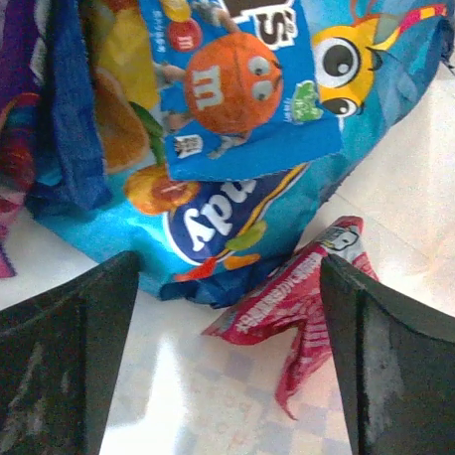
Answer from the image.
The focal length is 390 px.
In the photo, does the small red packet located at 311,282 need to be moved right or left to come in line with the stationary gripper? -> left
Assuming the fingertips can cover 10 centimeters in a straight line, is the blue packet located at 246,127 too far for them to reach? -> no
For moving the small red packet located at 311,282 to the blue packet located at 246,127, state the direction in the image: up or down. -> up
